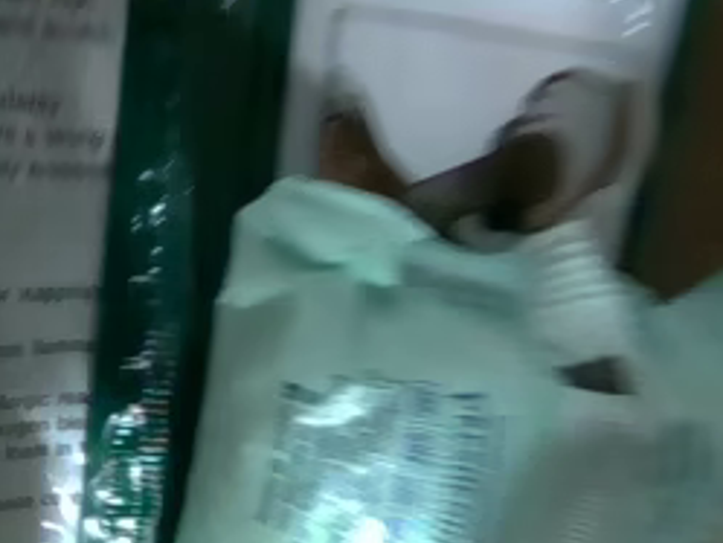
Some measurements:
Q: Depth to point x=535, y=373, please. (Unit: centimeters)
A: 10.9 centimeters
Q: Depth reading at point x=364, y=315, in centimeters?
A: 10.3 centimeters
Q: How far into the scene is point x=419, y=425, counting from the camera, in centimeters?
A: 10.2 centimeters
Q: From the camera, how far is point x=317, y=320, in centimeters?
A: 10.1 centimeters
